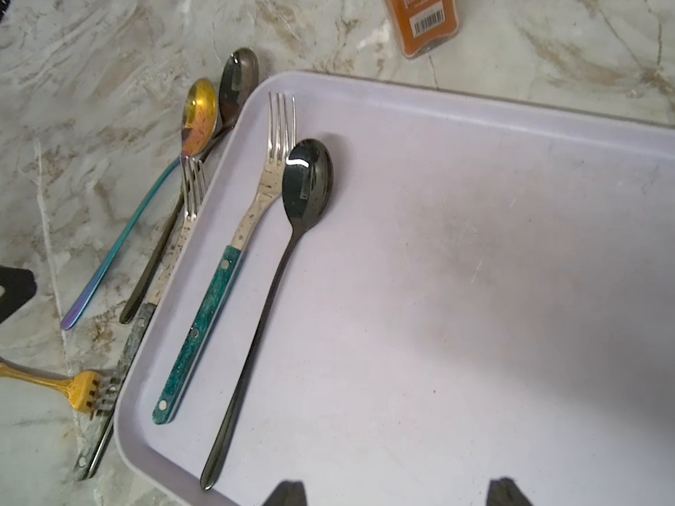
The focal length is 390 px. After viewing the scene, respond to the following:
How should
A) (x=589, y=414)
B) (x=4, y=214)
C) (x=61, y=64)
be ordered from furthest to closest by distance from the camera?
(x=61, y=64) > (x=4, y=214) > (x=589, y=414)

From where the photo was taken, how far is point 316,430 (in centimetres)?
22.3

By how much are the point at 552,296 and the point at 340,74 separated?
0.687ft

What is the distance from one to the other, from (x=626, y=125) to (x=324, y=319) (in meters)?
0.20

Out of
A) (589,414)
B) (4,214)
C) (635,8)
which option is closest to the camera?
(589,414)

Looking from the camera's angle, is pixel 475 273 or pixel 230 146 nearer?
pixel 475 273

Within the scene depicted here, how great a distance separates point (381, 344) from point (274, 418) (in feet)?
0.26

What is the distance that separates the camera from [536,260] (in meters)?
0.20

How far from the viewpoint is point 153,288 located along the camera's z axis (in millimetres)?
309

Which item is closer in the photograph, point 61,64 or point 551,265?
point 551,265

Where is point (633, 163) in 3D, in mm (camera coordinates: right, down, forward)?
(162, -46, 192)

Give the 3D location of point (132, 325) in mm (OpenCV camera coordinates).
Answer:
(-145, 50, 306)

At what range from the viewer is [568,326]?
0.600 ft

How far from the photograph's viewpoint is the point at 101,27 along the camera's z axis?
0.43 metres

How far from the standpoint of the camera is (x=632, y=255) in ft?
0.59

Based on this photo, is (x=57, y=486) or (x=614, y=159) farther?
(x=57, y=486)

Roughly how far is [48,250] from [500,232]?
364mm

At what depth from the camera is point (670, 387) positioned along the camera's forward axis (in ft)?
0.52

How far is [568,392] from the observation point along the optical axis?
0.17 metres

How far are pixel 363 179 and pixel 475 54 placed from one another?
0.11 m

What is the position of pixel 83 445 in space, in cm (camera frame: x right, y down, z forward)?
(-17.3, 12.6, 29.3)

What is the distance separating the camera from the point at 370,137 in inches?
10.45

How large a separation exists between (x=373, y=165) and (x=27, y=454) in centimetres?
31.5
